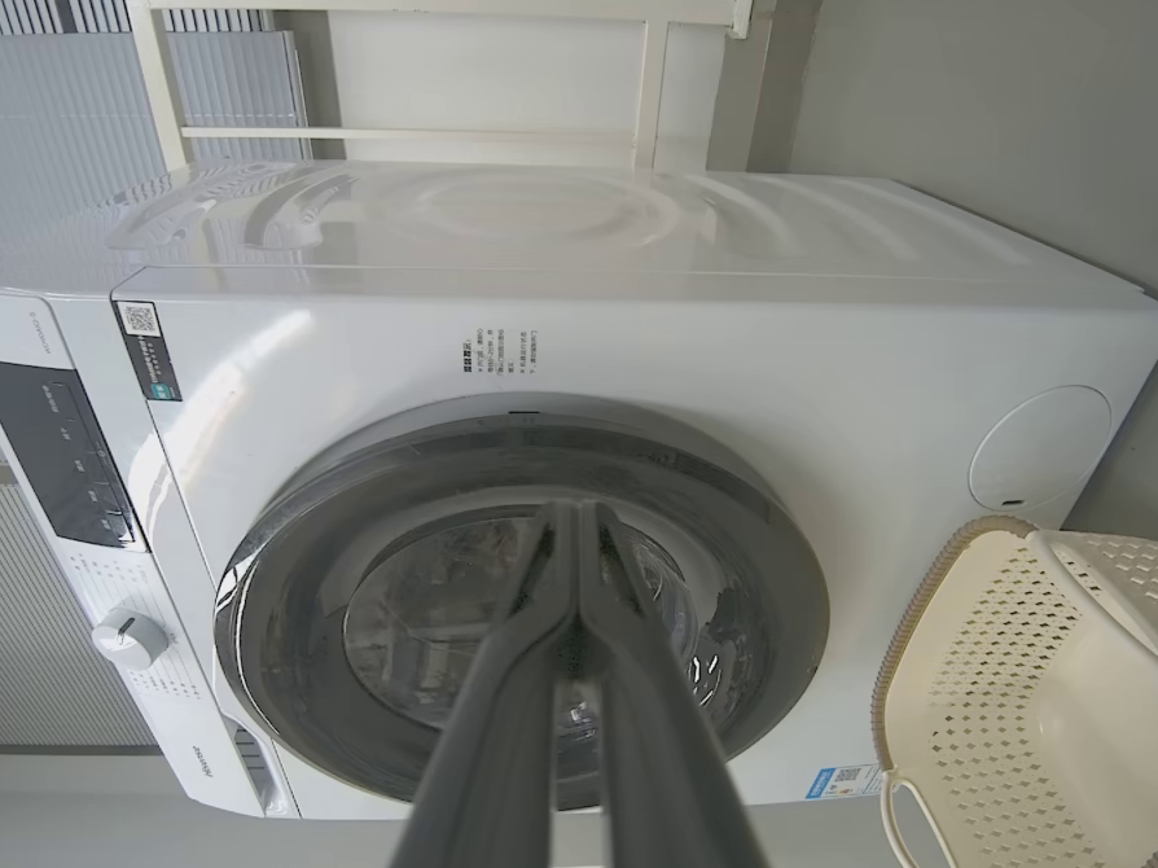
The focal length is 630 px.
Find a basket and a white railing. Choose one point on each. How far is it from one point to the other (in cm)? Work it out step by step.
Basket: at (1119, 737), depth ≈ 47.0 cm
White railing: at (653, 5), depth ≈ 99.2 cm
Gap across the image ≈ 95.0 cm
Depth gap = 99.2 - 47.0 = 52.2 cm
Straight-line distance = √(gap across the image² + depth gap²) = √(95.0² + 52.2²) = 108.4 cm
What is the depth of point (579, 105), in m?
1.12
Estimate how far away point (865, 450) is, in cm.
44.2
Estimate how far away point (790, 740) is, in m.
0.65
